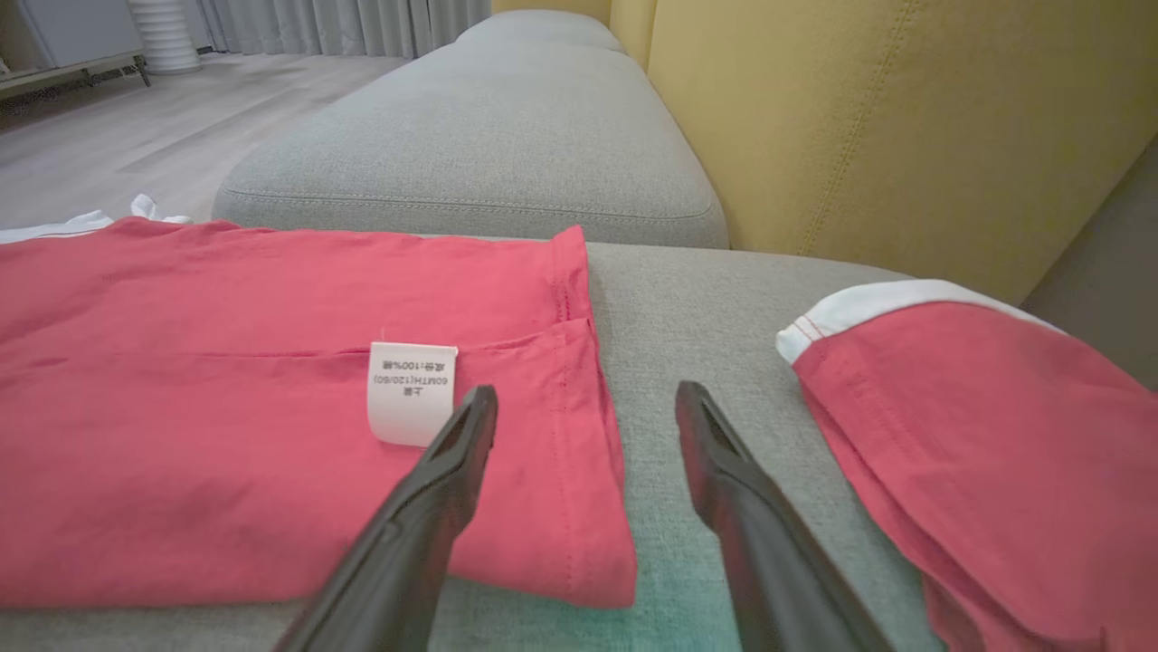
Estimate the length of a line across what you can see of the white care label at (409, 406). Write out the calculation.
Physical span: about 3.2 cm
Opposite edges: (406, 444), (414, 344)
Span in the image = sqrt((414 - 406)^2 + (444 - 344)^2) = 100 px
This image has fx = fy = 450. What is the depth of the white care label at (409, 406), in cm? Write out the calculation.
Depth = focal length * physical span / span in the image = 450 * 3.2 / 100 = 14.4 cm
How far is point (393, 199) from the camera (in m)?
0.424
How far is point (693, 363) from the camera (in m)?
0.198
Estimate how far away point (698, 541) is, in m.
0.134
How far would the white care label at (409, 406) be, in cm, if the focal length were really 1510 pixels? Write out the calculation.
Depth = focal length * physical span / span in the image = 1510 * 3.2 / 100 = 48.3 cm
